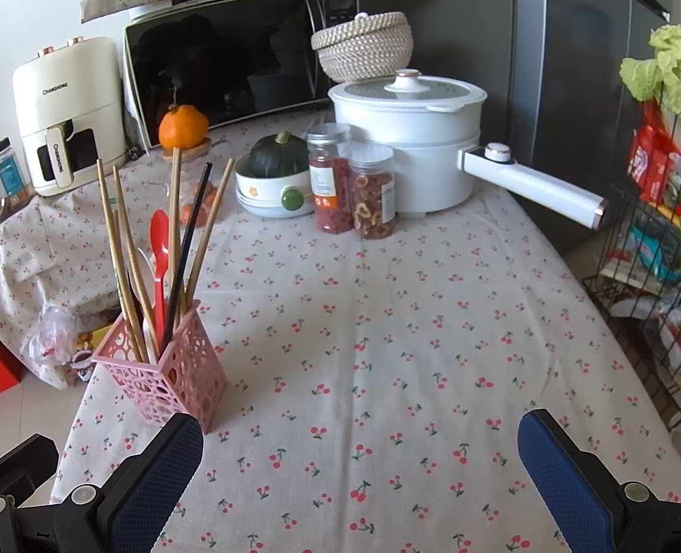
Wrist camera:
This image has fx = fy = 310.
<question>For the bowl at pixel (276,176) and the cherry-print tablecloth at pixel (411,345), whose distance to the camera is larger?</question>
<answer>In terms of distance to the camera, between the bowl at pixel (276,176) and the cherry-print tablecloth at pixel (411,345) the larger belongs to the bowl.</answer>
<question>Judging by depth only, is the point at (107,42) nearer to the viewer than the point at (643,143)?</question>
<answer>no</answer>
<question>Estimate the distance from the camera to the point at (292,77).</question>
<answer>The z-distance from the camera to the point at (292,77) is 668 millimetres.</answer>
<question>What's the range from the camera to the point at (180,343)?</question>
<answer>The point at (180,343) appears at a camera distance of 264 millimetres.</answer>
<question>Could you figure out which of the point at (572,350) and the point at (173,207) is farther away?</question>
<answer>Of the point at (572,350) and the point at (173,207), the one with the larger depth is the point at (572,350).</answer>
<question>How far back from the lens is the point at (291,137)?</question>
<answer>From the lens, the point at (291,137) is about 567 millimetres away.</answer>
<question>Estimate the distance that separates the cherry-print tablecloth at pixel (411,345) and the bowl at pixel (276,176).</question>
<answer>Taking depth into account, the cherry-print tablecloth at pixel (411,345) and the bowl at pixel (276,176) are 336 millimetres apart.</answer>
